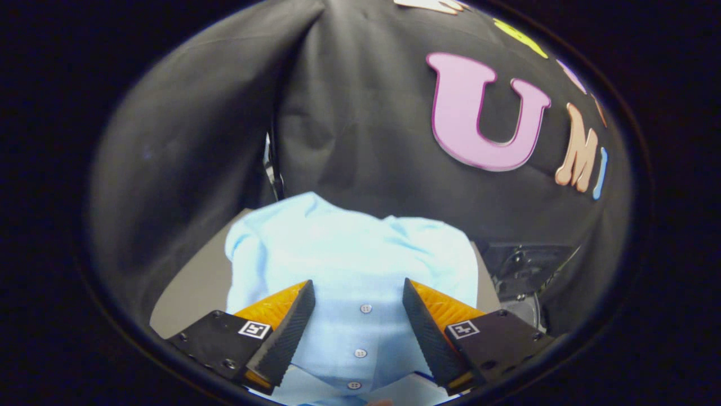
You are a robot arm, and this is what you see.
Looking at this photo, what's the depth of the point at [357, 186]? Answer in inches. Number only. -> 15.2
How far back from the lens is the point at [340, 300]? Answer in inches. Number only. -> 5.6
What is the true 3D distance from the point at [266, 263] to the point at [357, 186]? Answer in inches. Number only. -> 10.6
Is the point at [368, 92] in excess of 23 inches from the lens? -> No
